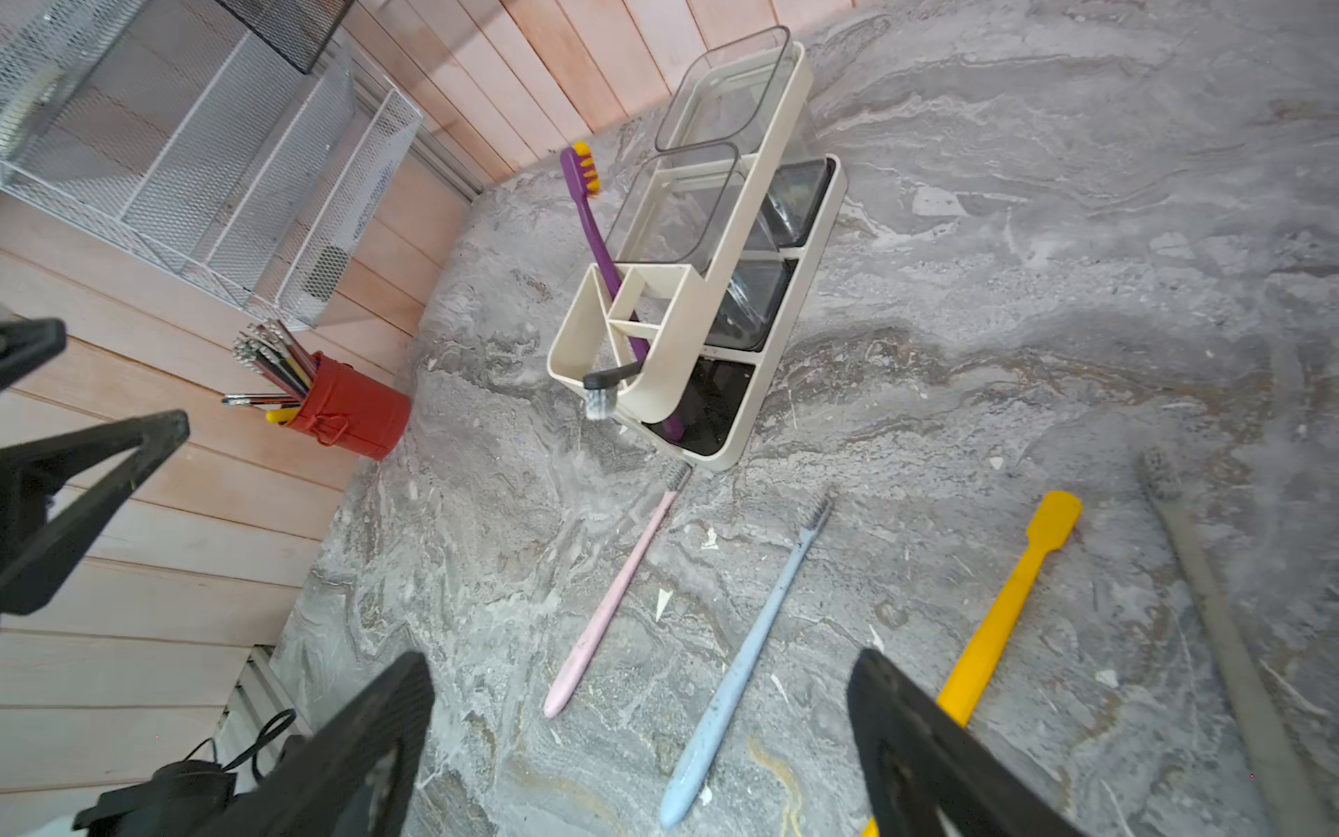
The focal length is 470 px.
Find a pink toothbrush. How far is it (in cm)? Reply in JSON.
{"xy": [569, 675], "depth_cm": 32.2}
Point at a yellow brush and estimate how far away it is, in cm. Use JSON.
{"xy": [1062, 507], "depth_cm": 19.9}
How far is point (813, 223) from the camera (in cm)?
33.1
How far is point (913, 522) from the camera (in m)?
0.242
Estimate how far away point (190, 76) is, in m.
0.518
